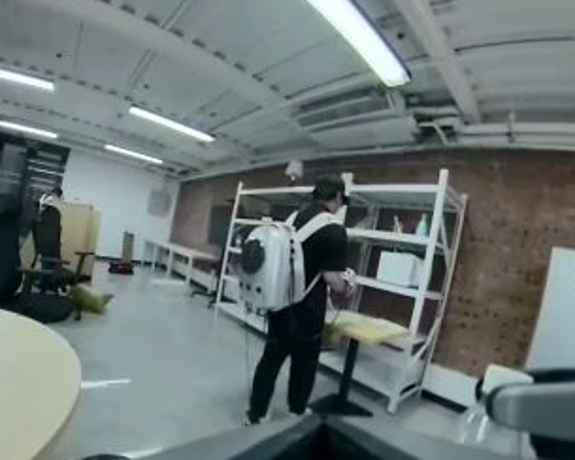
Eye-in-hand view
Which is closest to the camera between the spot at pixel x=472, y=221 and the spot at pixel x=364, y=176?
the spot at pixel x=472, y=221

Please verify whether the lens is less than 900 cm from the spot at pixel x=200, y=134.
yes

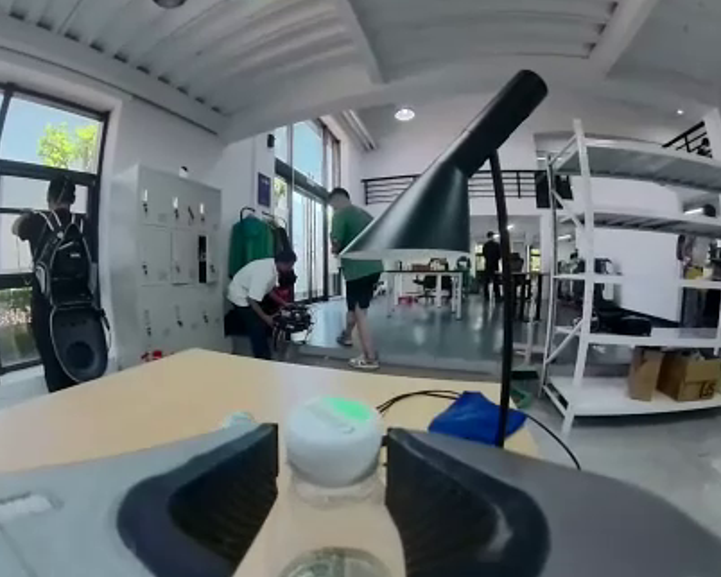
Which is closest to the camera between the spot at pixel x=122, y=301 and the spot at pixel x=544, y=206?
the spot at pixel x=122, y=301

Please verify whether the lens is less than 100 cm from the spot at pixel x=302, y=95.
no

